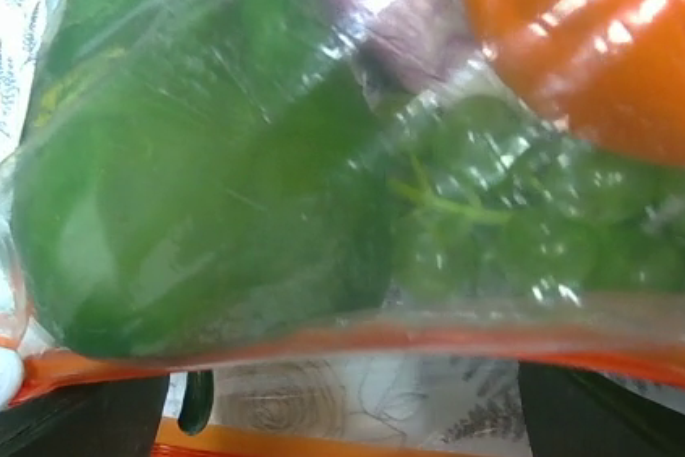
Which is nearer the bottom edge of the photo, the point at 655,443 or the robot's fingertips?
The point at 655,443 is nearer the bottom of the photo than the robot's fingertips.
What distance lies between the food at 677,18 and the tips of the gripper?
It's 96 millimetres.
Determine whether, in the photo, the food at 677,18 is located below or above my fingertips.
The food at 677,18 appears above the fingertips in the photo.
